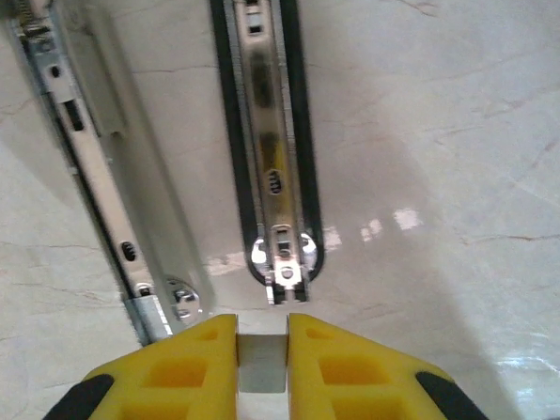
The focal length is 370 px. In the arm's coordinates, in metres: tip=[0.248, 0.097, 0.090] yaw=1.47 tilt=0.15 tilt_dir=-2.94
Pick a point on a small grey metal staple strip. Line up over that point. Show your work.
Small grey metal staple strip: pixel (262, 367)
Going straight down, the gripper lands at: (260, 335)
Offset right in the image ~ 0.001 m
Offset up in the image ~ -0.008 m
Image right, in the arm's axes = (cos(yaw), sin(yaw)) = (cos(1.47), sin(1.47)) = (0.101, 0.995)
Image up, in the arm's axes = (-sin(yaw), cos(yaw)) = (-0.995, 0.101)
Move = offset right * image right + offset up * image up = 0.001 * (0.101, 0.995) + (-0.008) * (-0.995, 0.101) = (0.008, 0.000) m
Target = tip + move = (0.248, 0.097) + (0.008, 0.000) = (0.256, 0.097) m
Length of the move = sqrt(0.008**2 + 0.000**2) = 0.008 m
Lined up before moving (within 0.02 m)? 0.008 < 0.02, so yes
